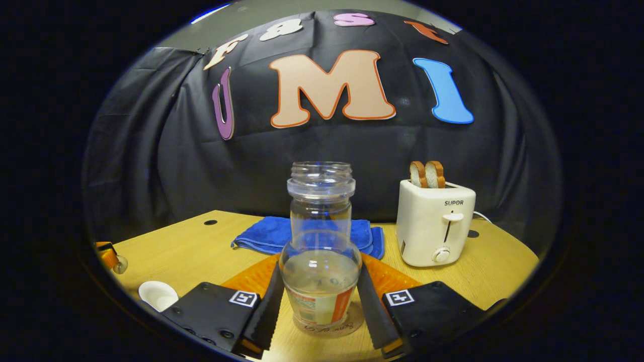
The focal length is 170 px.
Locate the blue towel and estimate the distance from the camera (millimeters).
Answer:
(261, 233), 383 millimeters

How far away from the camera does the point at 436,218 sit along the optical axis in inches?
7.93

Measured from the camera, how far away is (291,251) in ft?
0.318

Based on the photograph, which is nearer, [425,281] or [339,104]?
[425,281]

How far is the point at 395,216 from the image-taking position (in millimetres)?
459

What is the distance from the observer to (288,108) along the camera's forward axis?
44.2 centimetres

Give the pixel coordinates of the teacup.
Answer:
(156, 294)

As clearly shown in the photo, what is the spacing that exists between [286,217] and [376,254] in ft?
1.180

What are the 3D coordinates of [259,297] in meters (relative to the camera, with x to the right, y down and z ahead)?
(-0.035, 0.070, 0.062)

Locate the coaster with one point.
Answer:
(327, 330)

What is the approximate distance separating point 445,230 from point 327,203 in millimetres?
239

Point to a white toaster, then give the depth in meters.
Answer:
[434,223], 0.204 meters

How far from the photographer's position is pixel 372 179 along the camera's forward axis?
44.1 cm

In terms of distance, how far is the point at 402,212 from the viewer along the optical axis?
1.074 feet

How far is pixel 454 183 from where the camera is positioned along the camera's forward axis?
0.372m

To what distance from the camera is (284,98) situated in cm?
43.6

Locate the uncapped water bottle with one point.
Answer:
(320, 251)

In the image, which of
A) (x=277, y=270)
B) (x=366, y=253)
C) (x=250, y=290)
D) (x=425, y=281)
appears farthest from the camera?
(x=366, y=253)

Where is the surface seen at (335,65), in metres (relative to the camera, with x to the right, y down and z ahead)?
(0.042, -0.432, 0.371)

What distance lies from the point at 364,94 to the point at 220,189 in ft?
2.247

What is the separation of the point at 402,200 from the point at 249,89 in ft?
2.150

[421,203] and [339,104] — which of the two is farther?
[339,104]
